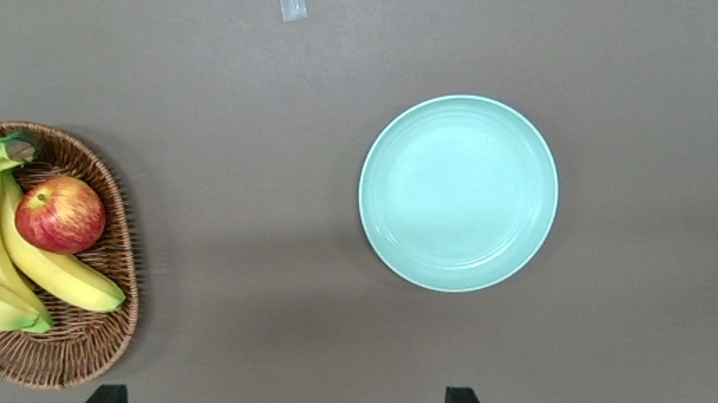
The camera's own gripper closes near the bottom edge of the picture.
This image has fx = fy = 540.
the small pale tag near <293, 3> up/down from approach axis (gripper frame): 22 cm up.
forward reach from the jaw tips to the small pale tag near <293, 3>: 39 cm.
